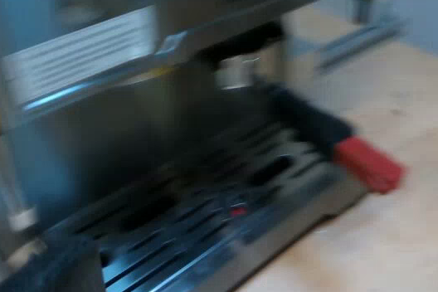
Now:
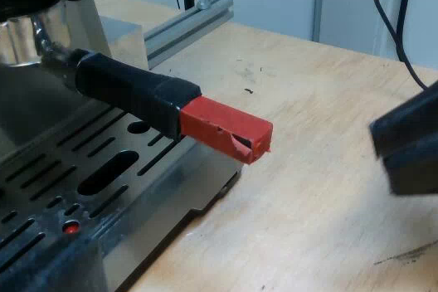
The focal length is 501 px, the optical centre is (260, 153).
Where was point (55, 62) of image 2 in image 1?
[249, 91]
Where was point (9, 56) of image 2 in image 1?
[219, 84]
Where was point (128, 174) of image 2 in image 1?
[283, 175]
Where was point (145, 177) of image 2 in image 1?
[296, 181]
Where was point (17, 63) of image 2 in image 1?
[223, 89]
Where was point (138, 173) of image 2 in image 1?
[291, 176]
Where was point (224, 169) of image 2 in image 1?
[359, 185]
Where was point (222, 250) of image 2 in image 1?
[345, 252]
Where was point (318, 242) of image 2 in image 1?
[429, 265]
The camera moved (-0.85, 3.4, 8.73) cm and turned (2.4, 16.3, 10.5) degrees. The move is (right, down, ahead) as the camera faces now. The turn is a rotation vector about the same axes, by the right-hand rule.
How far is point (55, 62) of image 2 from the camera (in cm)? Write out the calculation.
Same point in image 1: (249, 91)
Lens distortion: small
Without the rotation = (249, 91) rotated by (-2.4, -16.3, -10.5) degrees = (93, 126)
Shift in y = 126 − 62 = 64 px
Pixels from centre = 126 − 153 = -27 px
Depth = (focal length × move down − pixels from centre × move ahead) / shift = (501 × 3.4 − (-27) × 8.73) / 64 = (1703.4 − (-235.71)) / 64 = 1939.11 / 64 = 30.3 cm
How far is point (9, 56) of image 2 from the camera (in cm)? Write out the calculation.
Same point in image 1: (219, 84)
Lens distortion: small
Without the rotation = (219, 84) rotated by (-2.4, -16.3, -10.5) degrees = (58, 124)
Shift in y = 124 − 56 = 68 px
Pixels from centre = 124 − 153 = -29 px
Depth = (focal length × move down − pixels from centre × move ahead) / shift = (501 × 3.4 − (-29) × 8.73) / 68 = (1703.4 − (-253.17)) / 68 = 1956.57 / 68 = 28.8 cm
